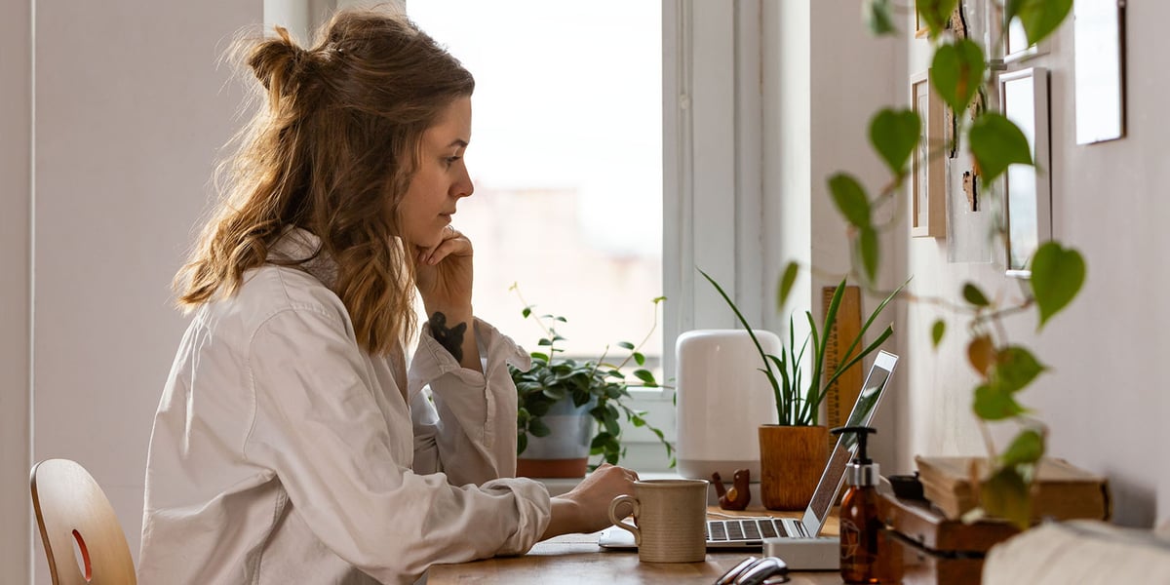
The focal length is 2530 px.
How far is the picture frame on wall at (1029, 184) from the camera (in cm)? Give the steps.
Endpoints: (1019, 70), (1027, 274)
Real size ≈ 23.2 cm
Size in pixels = √((1027 − 1019)² + (274 − 70)²) = 204 px
Depth = focal length × real size / size in pixels = 2530 × 23.2 / 204 = 287.7 cm
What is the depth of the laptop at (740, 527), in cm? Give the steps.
Endpoints: (603, 548), (898, 356)
Real size ≈ 44.8 cm
Size in pixels = √((898 − 603)² + (548 − 356)²) = 352 px
Depth = focal length × real size / size in pixels = 2530 × 44.8 / 352 = 322.0 cm
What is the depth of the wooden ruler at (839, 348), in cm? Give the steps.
Endpoints: (833, 286), (836, 427)
Real size ≈ 20.2 cm
Size in pixels = √((836 − 833)² + (427 − 286)²) = 141 px
Depth = focal length × real size / size in pixels = 2530 × 20.2 / 141 = 362.5 cm
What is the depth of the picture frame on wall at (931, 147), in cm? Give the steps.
Endpoints: (926, 75), (926, 237)
Real size ≈ 21.2 cm
Size in pixels = 237 − 75 = 162 px
Depth = focal length × real size / size in pixels = 2530 × 21.2 / 162 = 331.1 cm
